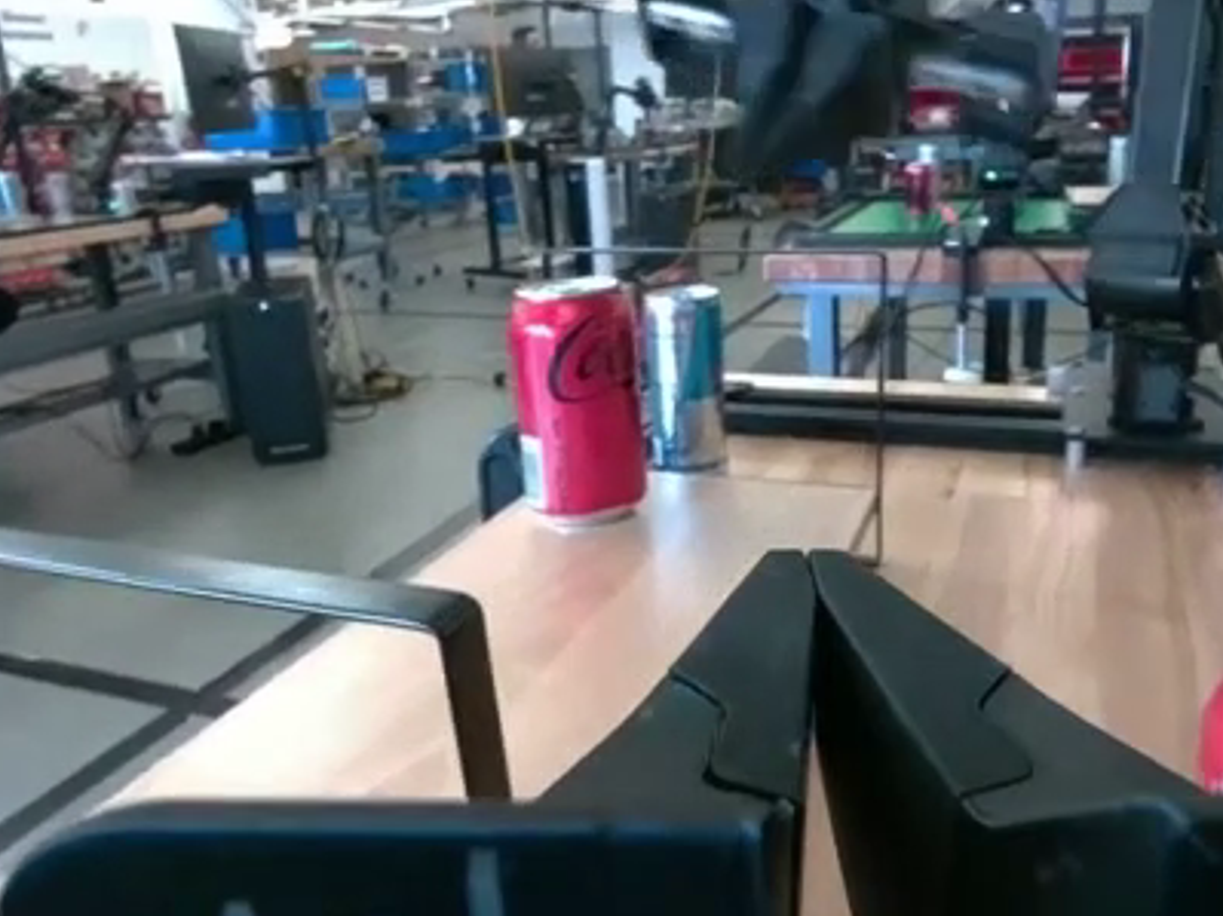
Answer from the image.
Let's figure out how wide the red can seen at (574,344) is. Report lengths in centimetres. Just about 6.5 centimeters.
Of the slim blue-and-silver can seen at (685,307) and the red can seen at (574,344), which lies nearer to the camera? That's the red can.
Estimate the real-world distance between the red can seen at (574,344) and the slim blue-and-silver can seen at (685,307). Report lengths in centimetres. Just about 18.5 centimeters.
